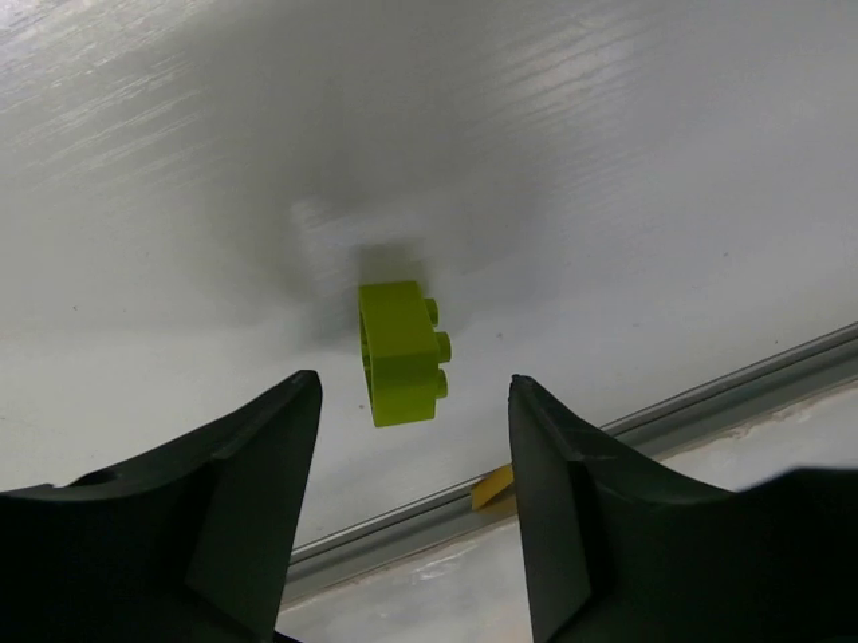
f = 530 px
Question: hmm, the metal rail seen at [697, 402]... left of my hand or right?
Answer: right

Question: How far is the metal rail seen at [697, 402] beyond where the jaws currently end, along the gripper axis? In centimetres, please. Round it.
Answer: 5 cm

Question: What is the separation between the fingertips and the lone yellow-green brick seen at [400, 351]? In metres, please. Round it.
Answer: 0.01 m

